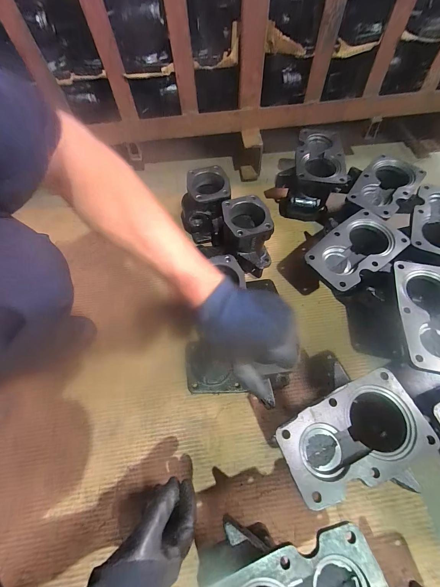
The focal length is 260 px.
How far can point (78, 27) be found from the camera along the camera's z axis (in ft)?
1.654

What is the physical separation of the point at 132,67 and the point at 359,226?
57.6 centimetres

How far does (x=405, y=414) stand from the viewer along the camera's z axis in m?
0.339

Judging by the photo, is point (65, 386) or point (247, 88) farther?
point (247, 88)

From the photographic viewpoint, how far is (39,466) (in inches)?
16.53

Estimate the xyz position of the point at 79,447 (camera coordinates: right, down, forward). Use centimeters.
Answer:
(-23.6, 25.9, 43.6)

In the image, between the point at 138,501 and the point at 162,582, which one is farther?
the point at 138,501

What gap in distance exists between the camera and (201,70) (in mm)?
564

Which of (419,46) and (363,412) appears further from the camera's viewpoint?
(419,46)

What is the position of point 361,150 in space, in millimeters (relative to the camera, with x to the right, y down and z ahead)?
(435, -440, 797)

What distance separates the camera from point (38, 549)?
1.251 ft

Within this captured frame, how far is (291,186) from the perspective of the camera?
2.042 ft

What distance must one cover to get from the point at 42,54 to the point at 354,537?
93.4 cm

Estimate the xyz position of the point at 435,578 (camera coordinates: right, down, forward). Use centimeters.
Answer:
(29.6, 39.0, 35.5)

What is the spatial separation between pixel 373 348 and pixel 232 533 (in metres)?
0.412

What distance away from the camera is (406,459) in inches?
12.41

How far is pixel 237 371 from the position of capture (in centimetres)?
31.5

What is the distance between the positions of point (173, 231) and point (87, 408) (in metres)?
0.370

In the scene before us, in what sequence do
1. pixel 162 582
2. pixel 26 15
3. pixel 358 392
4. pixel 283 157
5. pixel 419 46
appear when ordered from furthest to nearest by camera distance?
pixel 283 157
pixel 419 46
pixel 26 15
pixel 358 392
pixel 162 582

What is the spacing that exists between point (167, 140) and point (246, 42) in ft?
0.931

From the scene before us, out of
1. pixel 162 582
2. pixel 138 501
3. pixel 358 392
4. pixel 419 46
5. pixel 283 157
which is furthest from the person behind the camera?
pixel 283 157

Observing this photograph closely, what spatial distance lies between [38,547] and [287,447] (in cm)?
39.9

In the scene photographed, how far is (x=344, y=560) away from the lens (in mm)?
278
